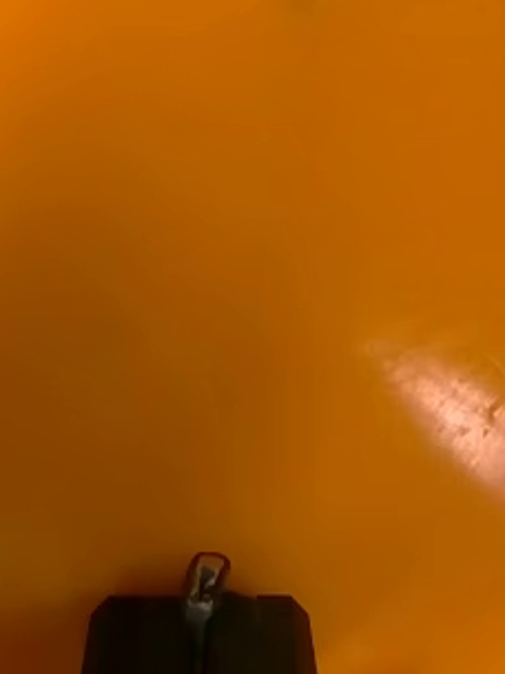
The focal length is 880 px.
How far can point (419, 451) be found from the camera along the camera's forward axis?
0.099 meters

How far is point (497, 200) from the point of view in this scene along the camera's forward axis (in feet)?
0.280

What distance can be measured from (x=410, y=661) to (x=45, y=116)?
80mm

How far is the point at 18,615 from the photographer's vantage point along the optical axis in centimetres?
10.0

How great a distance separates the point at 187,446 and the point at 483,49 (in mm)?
49

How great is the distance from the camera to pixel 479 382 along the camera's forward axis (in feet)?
0.314

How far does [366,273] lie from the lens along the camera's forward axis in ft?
0.284

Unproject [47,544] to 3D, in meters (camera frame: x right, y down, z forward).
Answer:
(-0.022, 0.022, 0.096)

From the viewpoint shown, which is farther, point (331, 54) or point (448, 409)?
point (448, 409)

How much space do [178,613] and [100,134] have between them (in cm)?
5.5

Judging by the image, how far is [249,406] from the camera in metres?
0.092

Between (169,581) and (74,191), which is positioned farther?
(169,581)

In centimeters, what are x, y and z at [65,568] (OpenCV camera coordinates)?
(-2.0, 2.5, 9.8)

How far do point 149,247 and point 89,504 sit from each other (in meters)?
0.030

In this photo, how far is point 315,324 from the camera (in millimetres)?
88

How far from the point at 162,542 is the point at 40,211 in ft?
0.133

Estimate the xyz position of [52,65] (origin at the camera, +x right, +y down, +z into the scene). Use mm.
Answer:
(-17, -23, 71)

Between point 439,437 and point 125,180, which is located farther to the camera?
point 439,437

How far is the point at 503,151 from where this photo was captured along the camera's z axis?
8.3 cm

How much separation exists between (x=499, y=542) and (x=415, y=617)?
0.045 ft

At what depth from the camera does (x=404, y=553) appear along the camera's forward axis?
0.347ft
